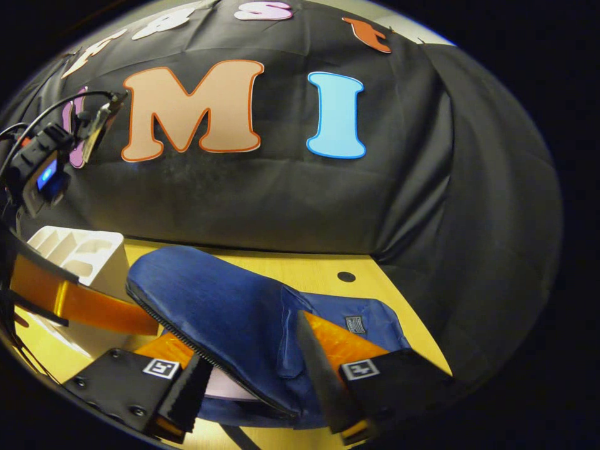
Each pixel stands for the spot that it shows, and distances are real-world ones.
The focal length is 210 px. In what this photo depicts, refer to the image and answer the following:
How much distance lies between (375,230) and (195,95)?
2.109ft

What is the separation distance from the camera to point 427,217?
23.56 inches

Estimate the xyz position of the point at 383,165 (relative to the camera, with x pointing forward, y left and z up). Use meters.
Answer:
(0.504, -0.237, 0.186)

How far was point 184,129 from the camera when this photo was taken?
359mm

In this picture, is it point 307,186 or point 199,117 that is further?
point 307,186

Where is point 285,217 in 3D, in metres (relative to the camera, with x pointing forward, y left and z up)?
(0.519, 0.036, 0.023)

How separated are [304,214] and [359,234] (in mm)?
189

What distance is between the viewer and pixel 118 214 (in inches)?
16.75

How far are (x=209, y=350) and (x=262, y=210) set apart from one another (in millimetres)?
445

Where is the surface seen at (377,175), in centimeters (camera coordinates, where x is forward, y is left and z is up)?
(51.4, -22.0, 15.4)

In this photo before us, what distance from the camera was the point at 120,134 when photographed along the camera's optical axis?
11.98 inches

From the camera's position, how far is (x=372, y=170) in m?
0.505

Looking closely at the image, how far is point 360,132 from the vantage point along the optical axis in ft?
1.505

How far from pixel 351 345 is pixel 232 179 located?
456mm

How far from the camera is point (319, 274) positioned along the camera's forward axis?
508mm

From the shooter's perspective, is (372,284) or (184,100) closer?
(184,100)

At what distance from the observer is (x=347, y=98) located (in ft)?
1.377

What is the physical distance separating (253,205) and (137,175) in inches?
13.25

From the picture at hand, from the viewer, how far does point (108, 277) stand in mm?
176

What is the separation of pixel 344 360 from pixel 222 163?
0.475m
